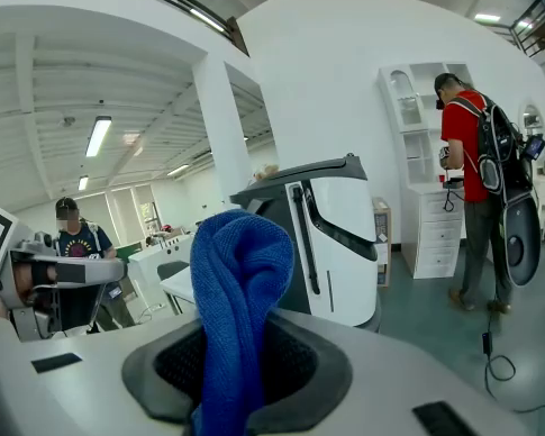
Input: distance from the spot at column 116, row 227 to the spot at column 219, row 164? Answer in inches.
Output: ~202.4 in
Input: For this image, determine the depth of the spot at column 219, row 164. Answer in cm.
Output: The camera is 139.2 cm from the spot at column 219, row 164.
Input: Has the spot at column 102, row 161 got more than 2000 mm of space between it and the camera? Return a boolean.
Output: True
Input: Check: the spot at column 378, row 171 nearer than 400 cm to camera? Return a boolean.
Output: True
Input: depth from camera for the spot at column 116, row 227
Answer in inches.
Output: The depth is 155.8 in.
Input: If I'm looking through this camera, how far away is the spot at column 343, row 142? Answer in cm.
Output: 175.7 cm.
